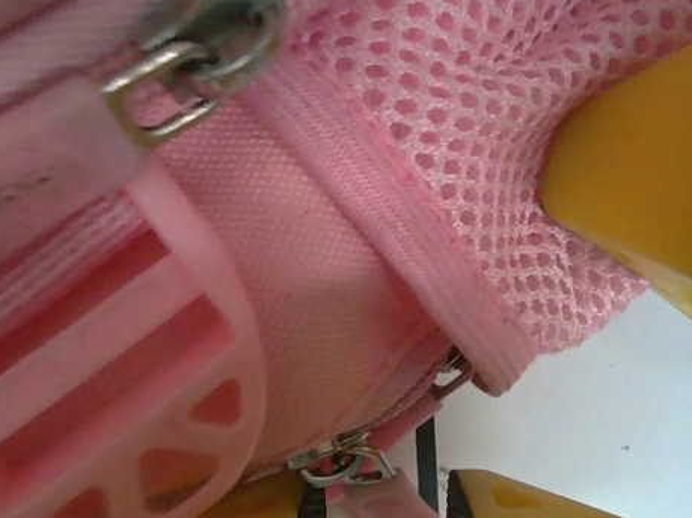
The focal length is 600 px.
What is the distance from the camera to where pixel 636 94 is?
0.227 feet

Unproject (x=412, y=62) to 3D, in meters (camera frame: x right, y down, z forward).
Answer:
(0.008, -0.023, 0.070)

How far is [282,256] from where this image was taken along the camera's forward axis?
0.235 feet

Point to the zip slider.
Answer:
(338, 463)

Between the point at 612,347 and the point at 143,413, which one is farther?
the point at 612,347

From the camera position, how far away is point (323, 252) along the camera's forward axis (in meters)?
0.07

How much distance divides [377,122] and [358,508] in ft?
0.22

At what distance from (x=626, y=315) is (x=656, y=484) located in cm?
3.7

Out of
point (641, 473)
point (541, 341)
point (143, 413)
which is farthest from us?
point (641, 473)

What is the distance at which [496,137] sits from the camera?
0.07m

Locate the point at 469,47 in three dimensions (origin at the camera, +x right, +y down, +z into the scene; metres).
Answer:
(0.015, -0.026, 0.072)

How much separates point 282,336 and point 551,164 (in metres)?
0.04

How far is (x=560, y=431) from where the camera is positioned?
0.12m

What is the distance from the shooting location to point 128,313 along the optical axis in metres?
0.06

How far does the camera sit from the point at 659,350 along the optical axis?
0.12m

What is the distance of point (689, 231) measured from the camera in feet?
0.20

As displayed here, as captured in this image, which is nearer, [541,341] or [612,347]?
[541,341]
